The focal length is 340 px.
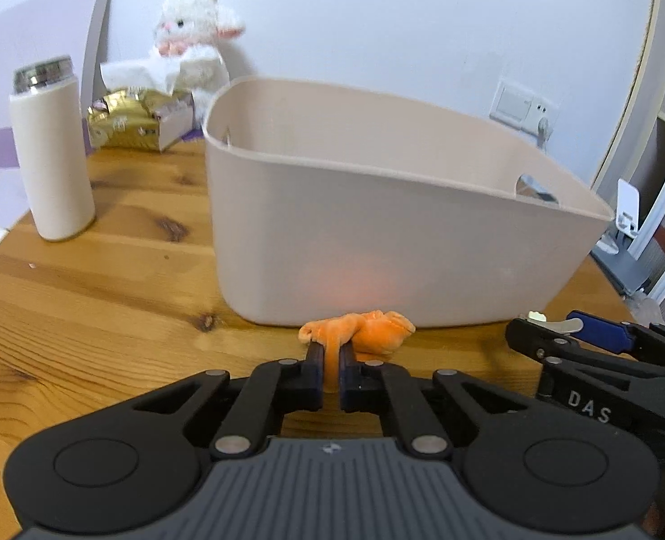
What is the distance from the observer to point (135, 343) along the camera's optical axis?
18.2 cm

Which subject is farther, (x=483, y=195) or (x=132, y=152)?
(x=132, y=152)

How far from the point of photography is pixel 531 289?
0.708 feet

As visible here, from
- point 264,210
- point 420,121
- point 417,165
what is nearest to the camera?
point 264,210

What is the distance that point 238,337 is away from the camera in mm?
205

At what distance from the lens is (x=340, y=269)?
0.168m

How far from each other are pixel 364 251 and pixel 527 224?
0.094 meters

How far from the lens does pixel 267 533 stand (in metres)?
0.038

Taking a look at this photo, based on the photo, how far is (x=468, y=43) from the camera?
0.495 metres

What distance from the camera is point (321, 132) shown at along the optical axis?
31.1cm

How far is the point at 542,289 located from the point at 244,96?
0.959ft

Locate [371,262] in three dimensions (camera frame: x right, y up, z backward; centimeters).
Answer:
(1.9, 0.4, -16.6)

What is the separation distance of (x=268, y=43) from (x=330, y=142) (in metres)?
0.352

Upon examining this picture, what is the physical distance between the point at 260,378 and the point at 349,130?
0.930 ft

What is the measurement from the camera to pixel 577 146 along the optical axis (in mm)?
624

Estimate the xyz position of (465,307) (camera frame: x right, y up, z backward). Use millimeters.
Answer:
(89, -25, -212)

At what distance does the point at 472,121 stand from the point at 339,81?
1.081 feet

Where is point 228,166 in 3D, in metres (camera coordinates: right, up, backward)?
(-0.044, 0.043, -0.130)

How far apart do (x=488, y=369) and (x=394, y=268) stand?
0.387 ft

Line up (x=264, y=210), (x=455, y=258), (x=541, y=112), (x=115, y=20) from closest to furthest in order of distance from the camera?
(x=264, y=210), (x=455, y=258), (x=115, y=20), (x=541, y=112)

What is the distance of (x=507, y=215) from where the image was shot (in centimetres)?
15.3

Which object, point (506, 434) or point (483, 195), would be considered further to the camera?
point (483, 195)

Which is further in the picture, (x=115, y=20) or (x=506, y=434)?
(x=115, y=20)
